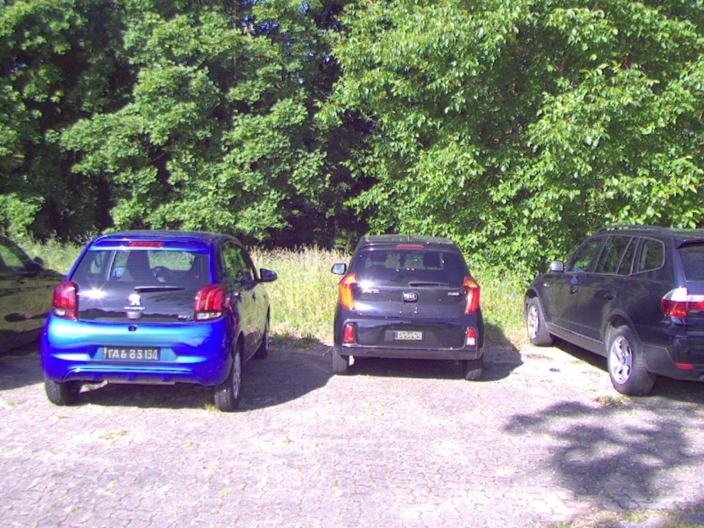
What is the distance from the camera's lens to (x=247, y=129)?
18.0m

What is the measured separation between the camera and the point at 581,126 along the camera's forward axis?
12823 millimetres

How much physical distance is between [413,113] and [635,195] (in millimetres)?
5300

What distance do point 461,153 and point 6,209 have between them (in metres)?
12.2

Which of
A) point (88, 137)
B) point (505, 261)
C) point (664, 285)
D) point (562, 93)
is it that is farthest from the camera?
point (88, 137)

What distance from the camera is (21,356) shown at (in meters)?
7.27

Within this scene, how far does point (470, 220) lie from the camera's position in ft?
52.6

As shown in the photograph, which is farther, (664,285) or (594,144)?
(594,144)

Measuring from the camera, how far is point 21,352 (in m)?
7.56

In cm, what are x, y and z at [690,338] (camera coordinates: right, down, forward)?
(305, 64, 623)

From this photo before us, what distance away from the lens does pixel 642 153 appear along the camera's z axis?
13.7 m

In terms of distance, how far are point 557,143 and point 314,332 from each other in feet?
20.8

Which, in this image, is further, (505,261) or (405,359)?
(505,261)

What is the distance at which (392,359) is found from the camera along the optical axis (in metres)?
7.93

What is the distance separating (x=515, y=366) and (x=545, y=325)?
175cm

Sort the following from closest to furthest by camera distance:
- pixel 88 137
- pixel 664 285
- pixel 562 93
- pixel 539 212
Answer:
pixel 664 285
pixel 562 93
pixel 539 212
pixel 88 137

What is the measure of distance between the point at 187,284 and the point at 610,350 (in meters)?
4.50

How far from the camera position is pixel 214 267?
18.4ft

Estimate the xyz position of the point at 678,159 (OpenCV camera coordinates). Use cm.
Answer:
(655, -202, 1381)

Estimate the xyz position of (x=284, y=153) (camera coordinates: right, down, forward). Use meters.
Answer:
(-1.77, -2.79, 17.72)

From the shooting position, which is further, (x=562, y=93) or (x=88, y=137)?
(x=88, y=137)

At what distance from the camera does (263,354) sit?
314 inches

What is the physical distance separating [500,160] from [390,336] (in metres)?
8.97
